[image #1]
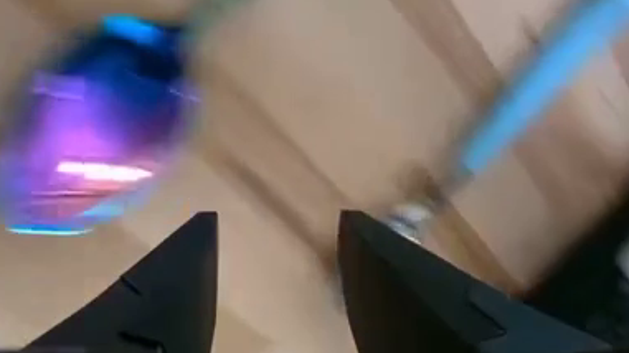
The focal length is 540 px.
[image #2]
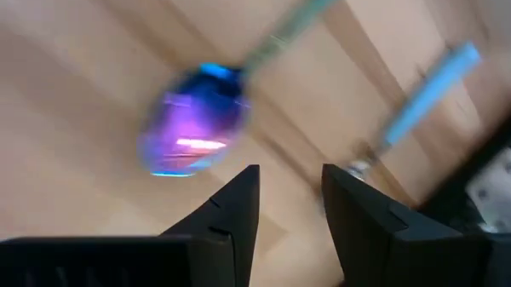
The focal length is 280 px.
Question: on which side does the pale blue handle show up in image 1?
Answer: right

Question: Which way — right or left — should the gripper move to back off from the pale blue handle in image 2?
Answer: left

